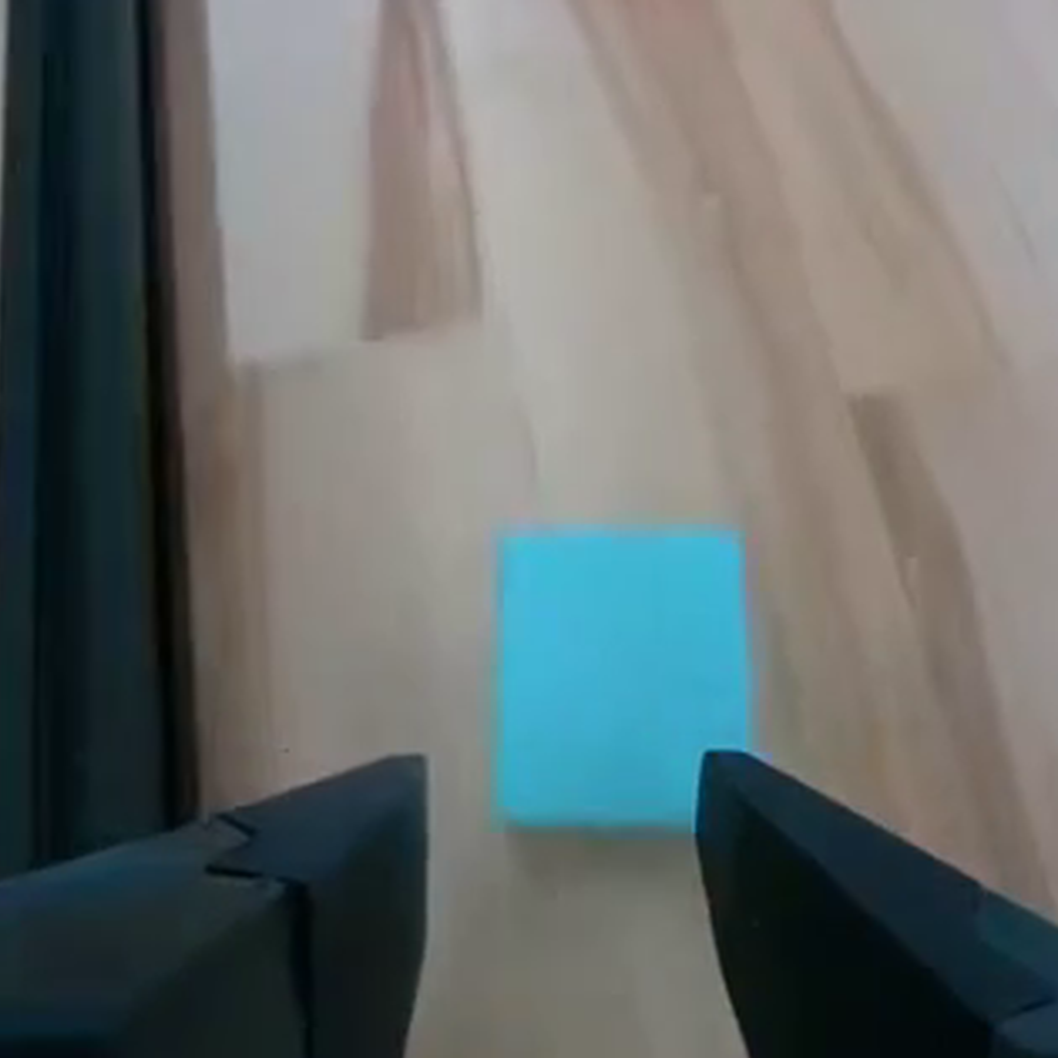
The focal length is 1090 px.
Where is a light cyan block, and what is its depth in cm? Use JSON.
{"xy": [626, 686], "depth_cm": 12.2}
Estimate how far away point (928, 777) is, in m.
0.129
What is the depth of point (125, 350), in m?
0.154
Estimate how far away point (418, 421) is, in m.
0.157
